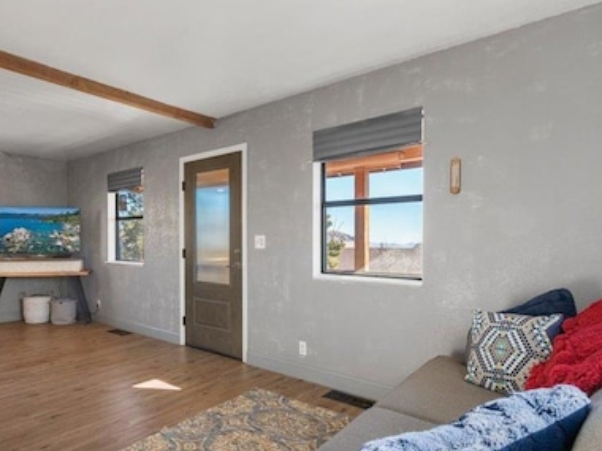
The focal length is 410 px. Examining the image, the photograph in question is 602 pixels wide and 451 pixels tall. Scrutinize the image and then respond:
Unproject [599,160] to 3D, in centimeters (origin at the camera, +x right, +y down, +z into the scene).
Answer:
(152, -32, 250)

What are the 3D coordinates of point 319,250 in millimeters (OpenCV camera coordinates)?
(117, 221, 3492)

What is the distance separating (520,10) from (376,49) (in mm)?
764

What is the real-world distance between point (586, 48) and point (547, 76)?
0.20m

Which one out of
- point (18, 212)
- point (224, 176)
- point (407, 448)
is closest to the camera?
point (407, 448)

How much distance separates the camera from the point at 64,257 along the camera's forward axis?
5.41m

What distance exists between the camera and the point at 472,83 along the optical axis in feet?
9.41

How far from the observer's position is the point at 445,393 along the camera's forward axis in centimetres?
206

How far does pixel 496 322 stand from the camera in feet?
7.65

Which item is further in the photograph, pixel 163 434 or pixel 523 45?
pixel 523 45

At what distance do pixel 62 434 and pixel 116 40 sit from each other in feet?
8.04

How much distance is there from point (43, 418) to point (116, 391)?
0.60m

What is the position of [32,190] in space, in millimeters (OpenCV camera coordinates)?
(-3983, -522, 5556)

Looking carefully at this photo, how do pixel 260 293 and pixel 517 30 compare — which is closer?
pixel 517 30

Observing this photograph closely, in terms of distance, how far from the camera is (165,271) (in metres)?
4.61

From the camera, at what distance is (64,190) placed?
5978mm

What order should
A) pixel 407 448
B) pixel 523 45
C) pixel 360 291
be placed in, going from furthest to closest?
pixel 360 291, pixel 523 45, pixel 407 448

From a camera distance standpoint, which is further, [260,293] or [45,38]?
[260,293]

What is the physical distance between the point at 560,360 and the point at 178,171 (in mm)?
3844

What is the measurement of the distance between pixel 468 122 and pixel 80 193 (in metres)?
5.27

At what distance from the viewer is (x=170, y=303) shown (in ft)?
14.9

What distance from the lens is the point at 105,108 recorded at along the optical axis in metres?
3.71

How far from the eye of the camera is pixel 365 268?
3.44 m
